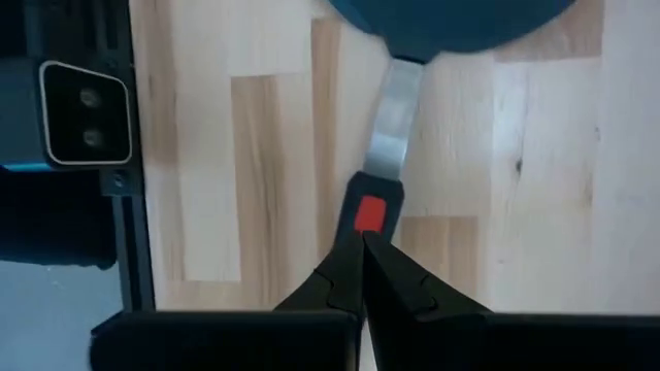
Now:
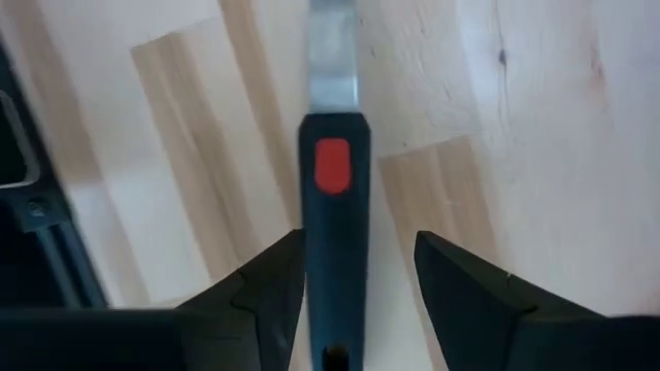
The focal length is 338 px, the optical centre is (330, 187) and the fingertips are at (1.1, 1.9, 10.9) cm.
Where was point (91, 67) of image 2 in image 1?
[195, 81]
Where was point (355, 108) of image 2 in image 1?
[397, 177]
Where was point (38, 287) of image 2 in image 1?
[101, 239]
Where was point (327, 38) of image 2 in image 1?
[392, 116]
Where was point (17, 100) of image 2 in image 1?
[132, 93]
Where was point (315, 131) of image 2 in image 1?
[362, 186]
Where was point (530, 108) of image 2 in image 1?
[530, 209]
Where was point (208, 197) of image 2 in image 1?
[259, 208]
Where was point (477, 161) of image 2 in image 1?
[479, 237]
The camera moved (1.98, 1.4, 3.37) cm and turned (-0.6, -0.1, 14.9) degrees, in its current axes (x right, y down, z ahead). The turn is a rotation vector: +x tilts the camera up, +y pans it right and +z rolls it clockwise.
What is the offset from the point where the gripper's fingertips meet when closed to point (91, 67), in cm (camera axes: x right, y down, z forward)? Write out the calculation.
Same point in image 1: (195, 81)
Lens distortion: small
Corrected for the turn = (195, 81) rotated by (0.6, 0.1, -14.9) degrees = (172, 116)
Shift in x = 172 − 91 = 81 px
Pixels from centre = 172 − 330 = -158 px
Depth = (focal length × move right − pixels from centre × move ahead) / shift = (338 × 1.98 − (-158) × 3.37) / 81 = (669.24 − (-532.46)) / 81 = 1201.7 / 81 = 14.8 cm
Right of the camera = (x − centre x) × depth / focal length = (91 − 330) × 14.8 / 338 = -10.5 cm
Down from the camera = (y − centre y) × depth / focal length = (67 − 187) × 14.8 / 338 = -5.3 cm
From the fingertips = (right, down, depth) − fingertips = (-10.5, -5.3, 14.8) − (1.1, 1.9, 10.9) = (-11.6, -7.2, 3.9) cm
Between the fingers? no
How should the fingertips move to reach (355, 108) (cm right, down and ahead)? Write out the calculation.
Same point in image 1: (397, 177)
Lens distortion: small
Corrected for the turn = (397, 177) rotated by (0.6, 0.1, -14.9) degrees = (392, 157)
Shift in y = 157 − 108 = 49 px
Pixels from centre = 157 − 187 = -30 px
Depth = (focal length × move down − pixels from centre × move ahead) / shift = (338 × 1.4 − (-30) × 3.37) / 49 = (473.2 − (-101.1)) / 49 = 574.3 / 49 = 11.7 cm
Right of the camera = (x − centre x) × depth / focal length = (355 − 330) × 11.7 / 338 = 0.9 cm
Down from the camera = (y − centre y) × depth / focal length = (108 − 187) × 11.7 / 338 = -2.7 cm
From the fingertips = (right, down, depth) − fingertips = (0.9, -2.7, 11.7) − (1.1, 1.9, 10.9) = (-0.2, -4.6, 0.8) cm
Between the fingers? no
